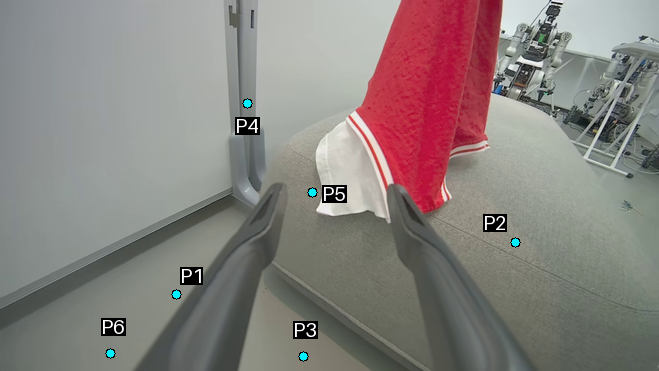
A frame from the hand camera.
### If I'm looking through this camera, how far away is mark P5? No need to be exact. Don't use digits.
three hundred seventy-seven millimetres

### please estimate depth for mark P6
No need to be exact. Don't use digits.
four hundred eight millimetres

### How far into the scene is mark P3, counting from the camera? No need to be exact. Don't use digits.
four hundred sixty-seven millimetres

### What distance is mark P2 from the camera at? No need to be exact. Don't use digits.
two hundred seventy-nine millimetres

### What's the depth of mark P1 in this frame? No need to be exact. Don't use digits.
five hundred eighteen millimetres

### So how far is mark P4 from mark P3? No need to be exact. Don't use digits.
five hundred ninety-seven millimetres

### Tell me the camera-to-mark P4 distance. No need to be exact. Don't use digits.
six hundred forty-two millimetres

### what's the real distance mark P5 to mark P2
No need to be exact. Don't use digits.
two hundred sixty-four millimetres

